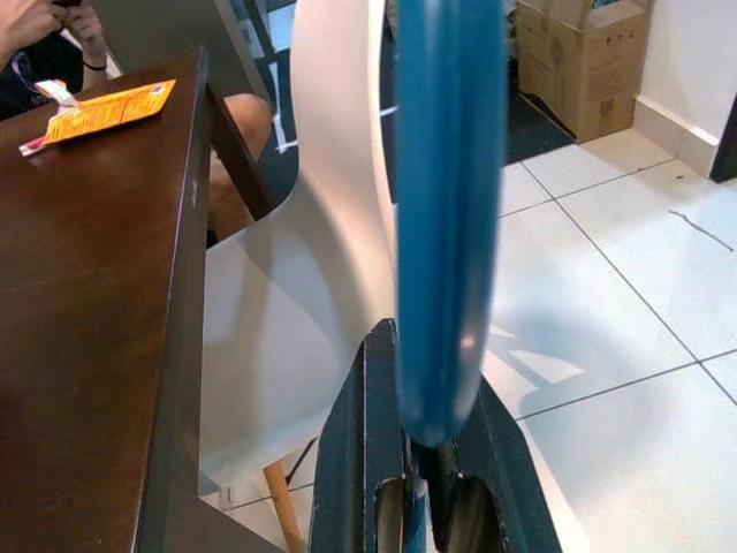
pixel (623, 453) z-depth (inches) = 30.9
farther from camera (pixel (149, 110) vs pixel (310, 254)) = pixel (310, 254)
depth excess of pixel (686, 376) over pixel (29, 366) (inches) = 22.7
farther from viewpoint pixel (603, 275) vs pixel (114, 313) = pixel (603, 275)
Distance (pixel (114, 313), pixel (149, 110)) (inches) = 13.7
